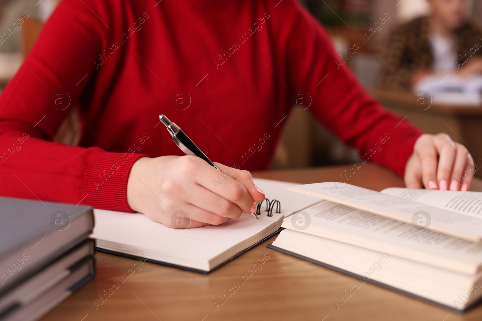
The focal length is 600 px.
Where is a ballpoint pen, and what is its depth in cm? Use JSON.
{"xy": [188, 144], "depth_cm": 53.4}
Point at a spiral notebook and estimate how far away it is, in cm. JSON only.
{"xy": [196, 240], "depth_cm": 49.0}
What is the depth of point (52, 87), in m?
0.659
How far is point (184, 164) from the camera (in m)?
0.497
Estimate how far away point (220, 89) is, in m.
0.782
